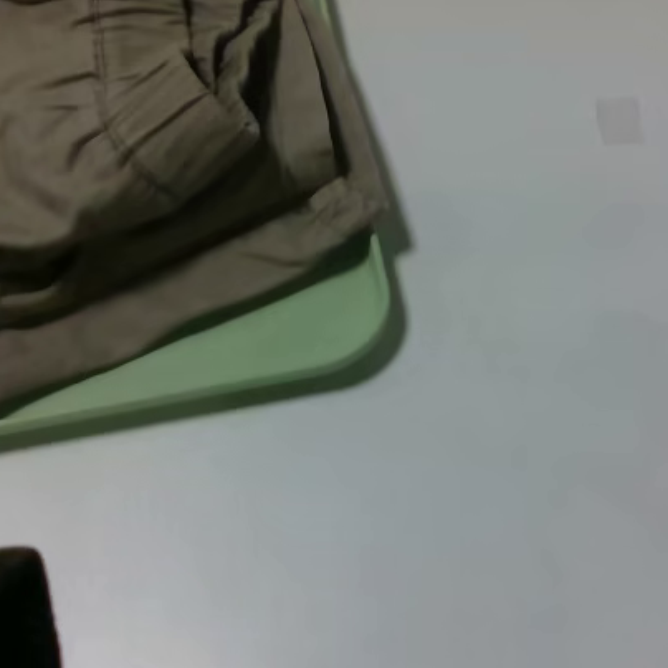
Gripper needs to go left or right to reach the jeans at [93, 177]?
Left.

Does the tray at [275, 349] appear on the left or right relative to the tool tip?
Left.

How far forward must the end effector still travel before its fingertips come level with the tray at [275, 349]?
Approximately 27.8 centimetres.

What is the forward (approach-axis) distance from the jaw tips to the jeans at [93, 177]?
Approximately 29.4 centimetres.

